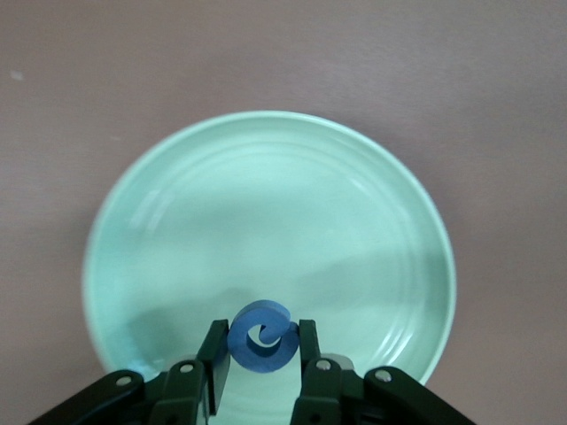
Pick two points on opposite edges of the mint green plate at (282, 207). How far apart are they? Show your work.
Real size: about 18.8 cm
Opposite edges: (89, 244), (450, 247)
Size in pixels = sqrt((450 - 89)^2 + (247 - 244)^2) = 361 px
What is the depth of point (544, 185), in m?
0.196
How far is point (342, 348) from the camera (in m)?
0.210
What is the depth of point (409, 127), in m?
0.192
